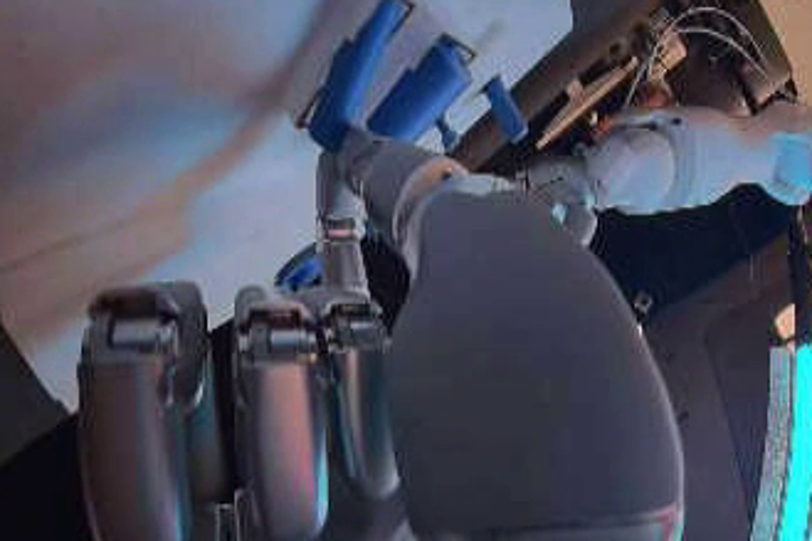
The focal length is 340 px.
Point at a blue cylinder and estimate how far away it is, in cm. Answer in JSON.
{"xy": [425, 92], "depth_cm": 13.6}
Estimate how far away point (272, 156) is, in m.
0.153
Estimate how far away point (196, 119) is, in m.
0.098
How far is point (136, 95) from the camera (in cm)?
7.2
